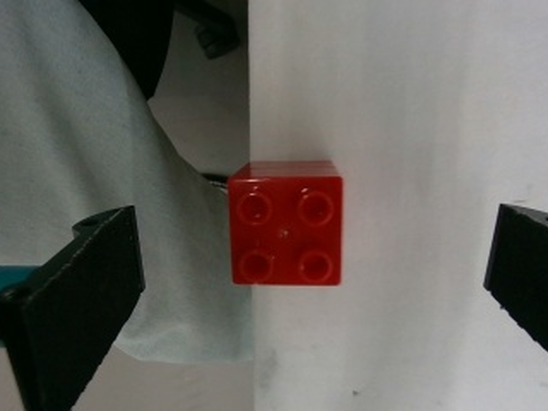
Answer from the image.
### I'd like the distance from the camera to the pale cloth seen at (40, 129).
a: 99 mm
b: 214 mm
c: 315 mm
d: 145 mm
b

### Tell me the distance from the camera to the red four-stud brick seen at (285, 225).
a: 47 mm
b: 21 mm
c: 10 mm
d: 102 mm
d

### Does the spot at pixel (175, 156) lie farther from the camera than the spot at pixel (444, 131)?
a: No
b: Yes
b

